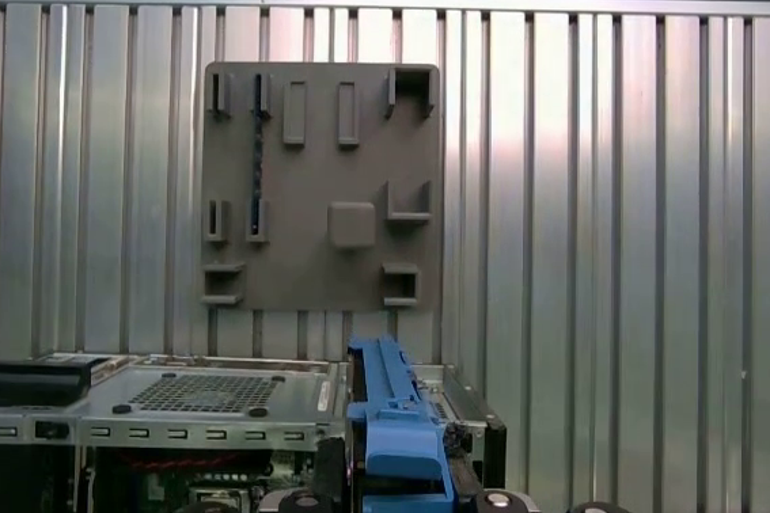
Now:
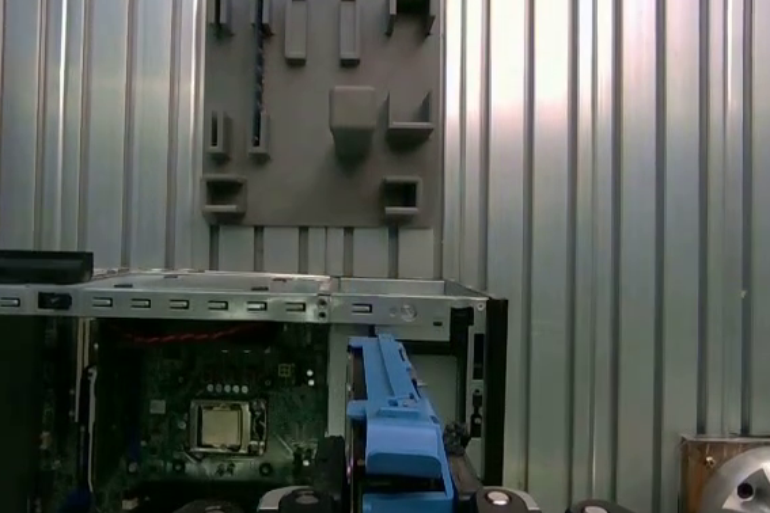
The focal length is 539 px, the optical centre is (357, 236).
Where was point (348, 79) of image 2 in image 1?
[346, 166]
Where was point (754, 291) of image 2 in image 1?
[754, 372]
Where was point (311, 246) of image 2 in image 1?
[310, 329]
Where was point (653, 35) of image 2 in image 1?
[653, 116]
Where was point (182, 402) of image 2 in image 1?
[181, 488]
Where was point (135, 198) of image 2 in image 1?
[133, 281]
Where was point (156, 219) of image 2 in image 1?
[155, 302]
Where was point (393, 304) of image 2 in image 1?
hidden
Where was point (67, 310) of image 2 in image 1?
[64, 439]
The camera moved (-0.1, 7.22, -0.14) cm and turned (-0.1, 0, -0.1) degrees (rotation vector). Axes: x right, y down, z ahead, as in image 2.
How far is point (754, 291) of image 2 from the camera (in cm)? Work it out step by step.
Same point in image 1: (754, 372)
Lens distortion: small
With the camera's turn undone = (754, 372) rotated by (0.1, 0, 0.1) degrees = (754, 372)
Disparity in y = 372 - 291 = 81 px
Pixels from centre = 372 - 236 = 136 px
Depth = (focal length × move down - pixels from centre × move ahead) / disparity = (539 × 7.22 - 136 × (-0.14)) / 81 = (3891.58 - (-19.04)) / 81 = 3910.62 / 81 = 48.3 cm
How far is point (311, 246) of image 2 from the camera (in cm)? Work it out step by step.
Same point in image 1: (310, 329)
Lens distortion: small
With the camera's turn undone = (310, 329) rotated by (0.1, 0, 0.1) degrees = (310, 328)
Disparity in y = 328 - 246 = 82 px
Pixels from centre = 328 - 236 = 92 px
Depth = (focal length × move down - pixels from centre × move ahead) / disparity = (539 × 7.22 - 92 × (-0.14)) / 82 = (3891.58 - (-12.88)) / 82 = 3904.46 / 82 = 47.6 cm
